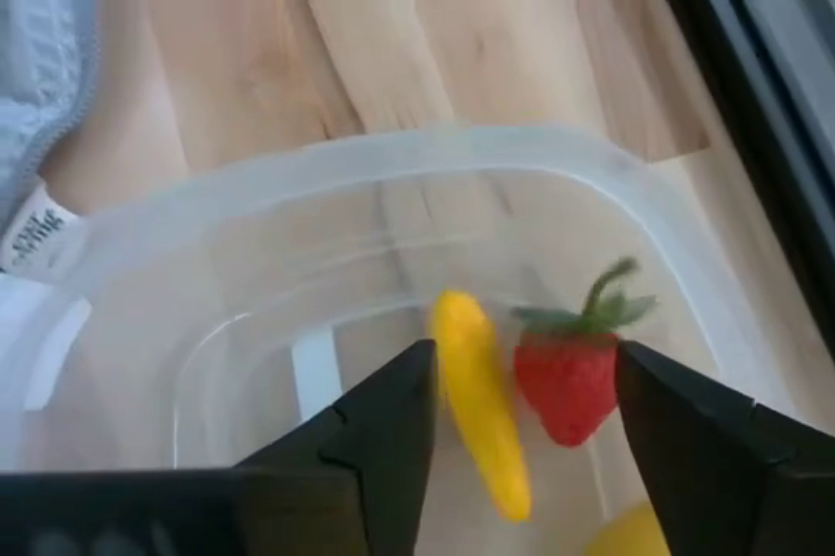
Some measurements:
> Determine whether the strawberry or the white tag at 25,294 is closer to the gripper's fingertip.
strawberry
